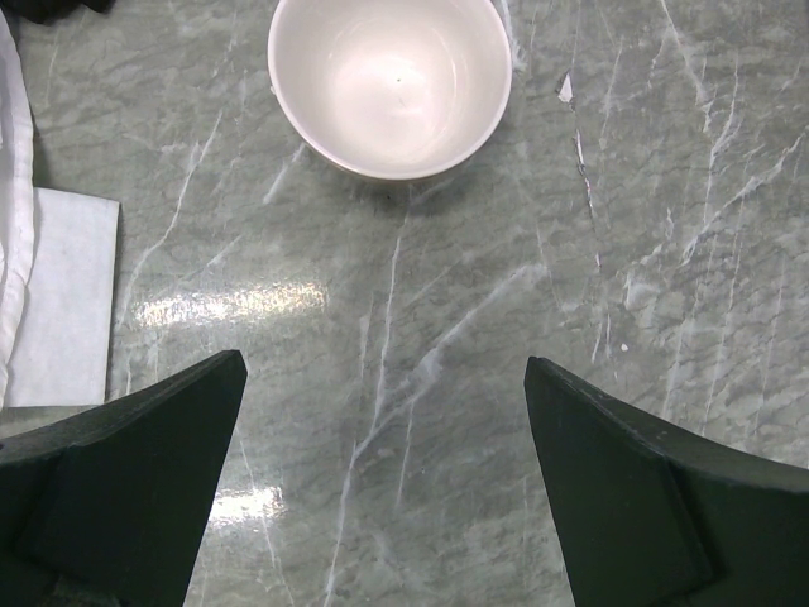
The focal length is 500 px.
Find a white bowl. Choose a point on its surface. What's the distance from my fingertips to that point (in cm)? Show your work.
Where the fingertips would meet: at (383, 365), depth: about 14.9 cm
White bowl: at (389, 81), depth: about 28.4 cm
Forward = object depth - fingertip depth = 28.4 - 14.9 = 13.5 cm
Right of the fingertips: about -0.1 cm
Down from the fingertips: about -14.8 cm
Distance = sqrt(forward^2 + right^2 + down^2) = sqrt(13.5^2 + (-0.1)^2 + (-14.8)^2) = 20.0 cm
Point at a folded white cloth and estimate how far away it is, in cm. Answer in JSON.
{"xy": [57, 297], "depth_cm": 24.7}
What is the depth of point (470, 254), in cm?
29.2
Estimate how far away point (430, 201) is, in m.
0.29
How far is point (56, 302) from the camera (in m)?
0.25
